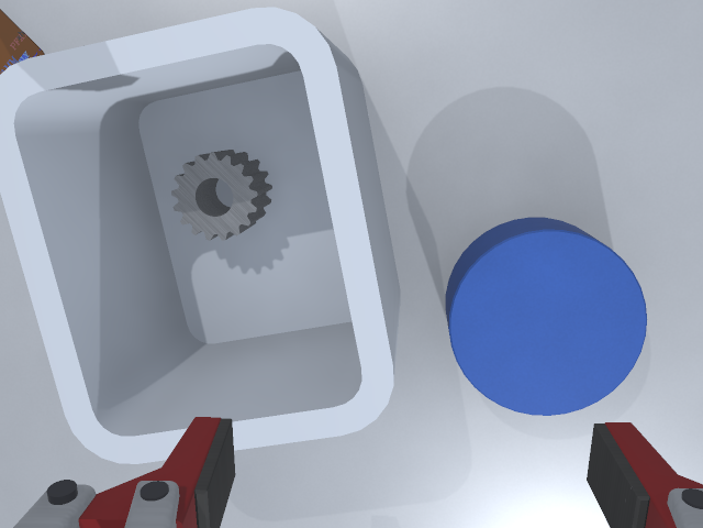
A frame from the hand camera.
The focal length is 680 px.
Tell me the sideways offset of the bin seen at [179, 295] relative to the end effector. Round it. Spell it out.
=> Seven centimetres left
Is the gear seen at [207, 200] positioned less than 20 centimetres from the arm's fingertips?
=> Yes
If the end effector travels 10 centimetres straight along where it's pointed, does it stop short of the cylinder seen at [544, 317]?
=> No
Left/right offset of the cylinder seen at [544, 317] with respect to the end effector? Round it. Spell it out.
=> Four centimetres right
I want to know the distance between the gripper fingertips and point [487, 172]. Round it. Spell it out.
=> Eleven centimetres
